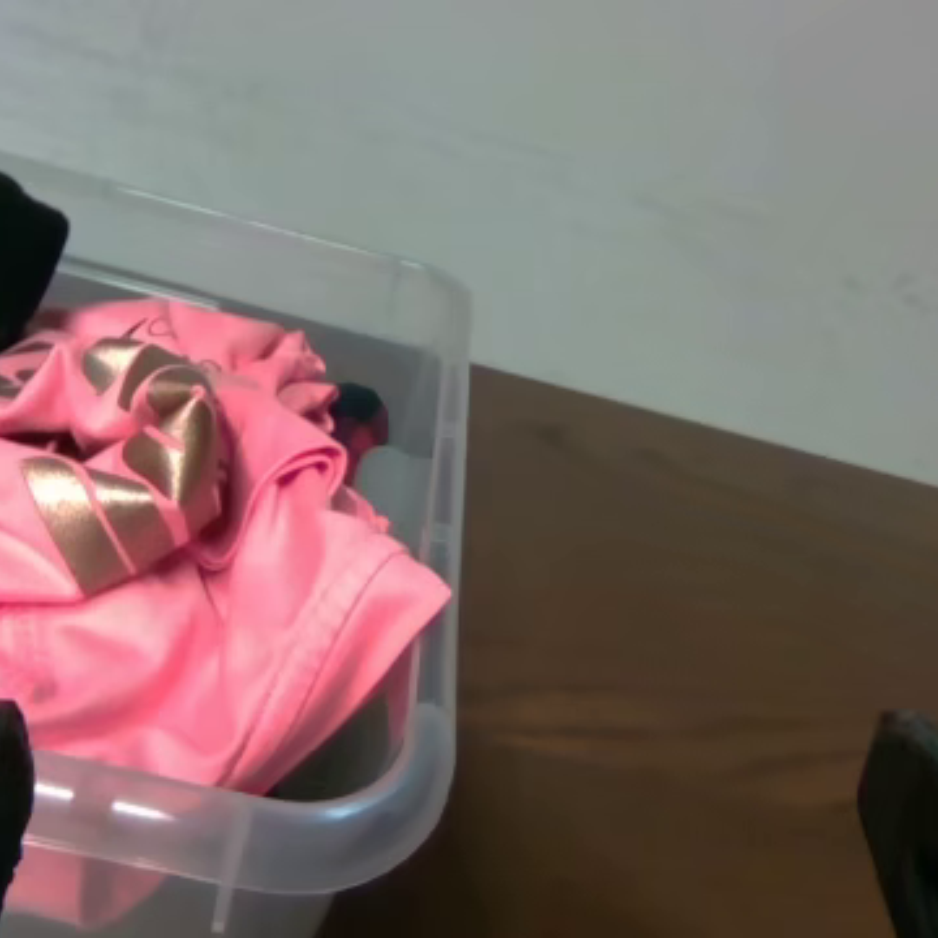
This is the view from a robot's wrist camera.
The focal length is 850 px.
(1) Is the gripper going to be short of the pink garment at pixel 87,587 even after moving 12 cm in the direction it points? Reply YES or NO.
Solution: NO
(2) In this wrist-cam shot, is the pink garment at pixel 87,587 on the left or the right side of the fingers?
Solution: Pretty sure it's left.
